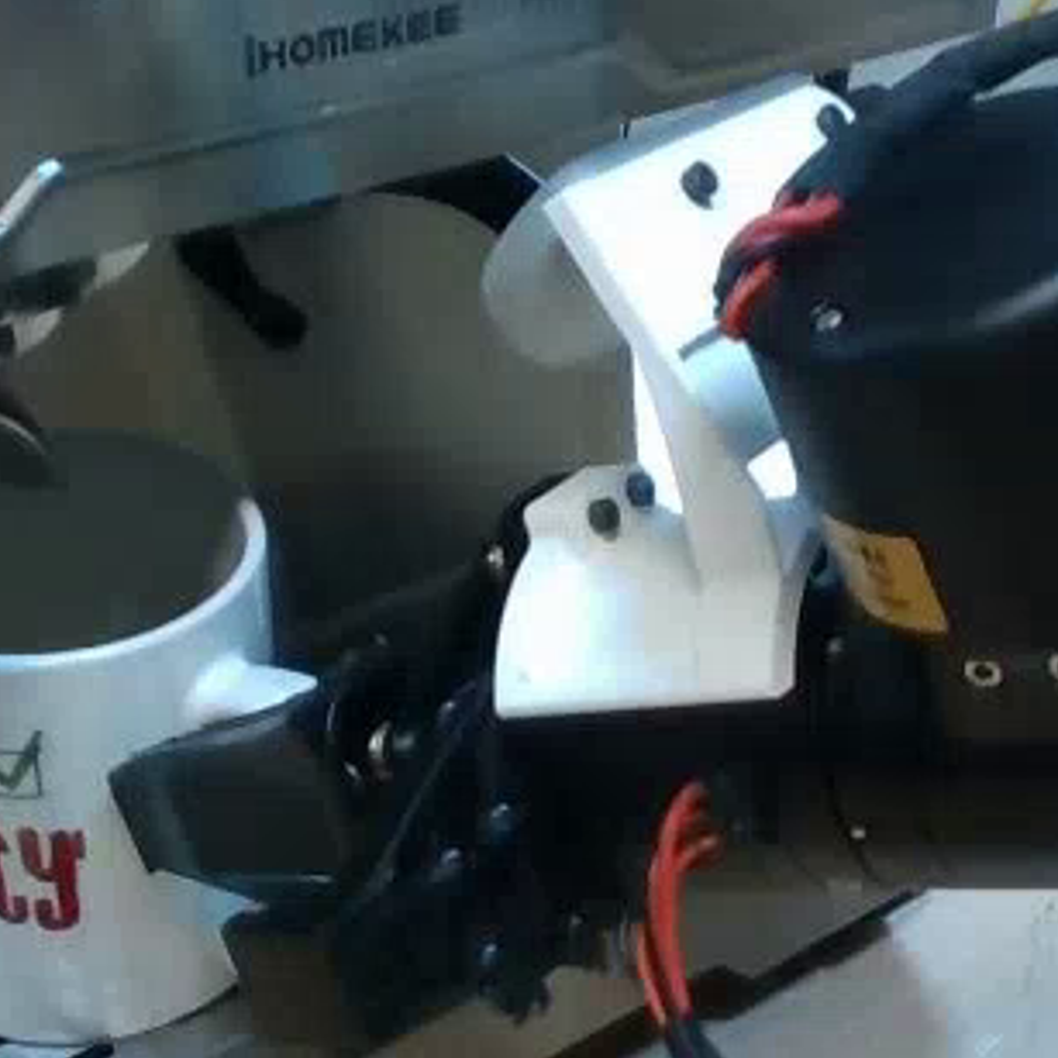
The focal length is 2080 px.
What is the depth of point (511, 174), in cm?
42.0
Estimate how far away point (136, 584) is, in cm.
38.0
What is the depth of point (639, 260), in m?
0.28
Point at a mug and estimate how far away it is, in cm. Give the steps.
Pixel: (115, 584)
Edges: (104, 1038), (153, 444)
Size in pixels = sqrt((153 - 104)^2 + (1038 - 444)^2) = 596 px
Real size: about 11.8 cm
Depth = focal length * real size / size in pixels = 2080 * 11.8 / 596 = 41.2 cm
